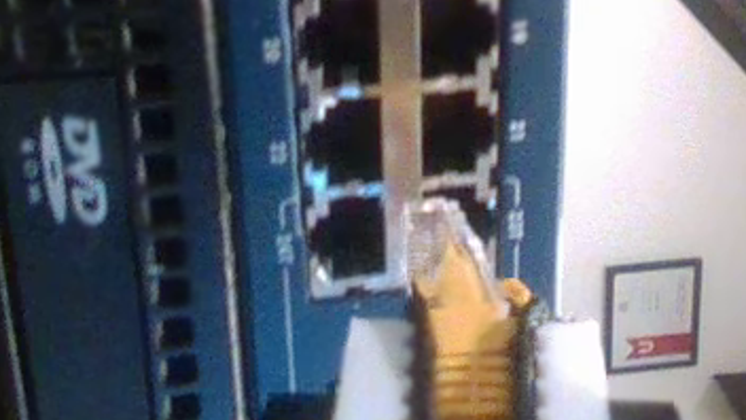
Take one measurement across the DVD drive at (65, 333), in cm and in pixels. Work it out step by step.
Physical span: about 1.4 cm
Edges: (19, 338), (144, 326)
Span in pixels = sqrt((144 - 19)^2 + (338 - 326)^2) = 126 px
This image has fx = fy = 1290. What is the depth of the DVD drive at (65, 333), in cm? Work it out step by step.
Depth = focal length * physical span / span in pixels = 1290 * 1.4 / 126 = 14.3 cm
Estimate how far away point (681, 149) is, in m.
4.299
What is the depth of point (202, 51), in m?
0.146
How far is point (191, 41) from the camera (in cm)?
14.5
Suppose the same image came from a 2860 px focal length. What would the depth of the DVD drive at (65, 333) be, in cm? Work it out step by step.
Depth = focal length * physical span / span in pixels = 2860 * 1.4 / 126 = 31.8 cm
